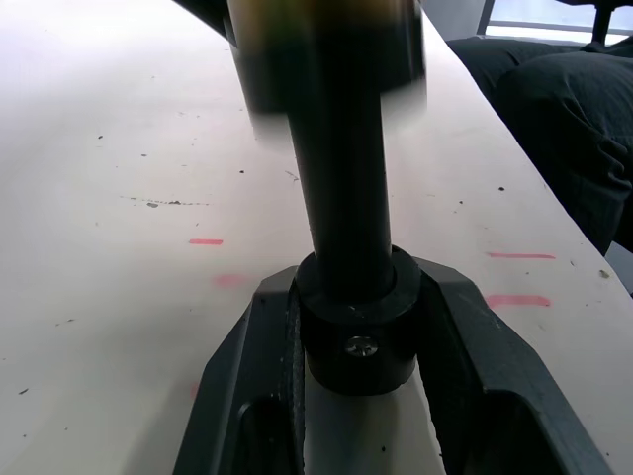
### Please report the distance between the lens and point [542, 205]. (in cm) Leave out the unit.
14.9

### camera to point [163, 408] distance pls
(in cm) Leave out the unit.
8.8

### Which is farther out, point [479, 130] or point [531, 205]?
point [479, 130]

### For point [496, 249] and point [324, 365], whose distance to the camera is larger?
point [496, 249]

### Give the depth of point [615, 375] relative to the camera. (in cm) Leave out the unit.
9.5

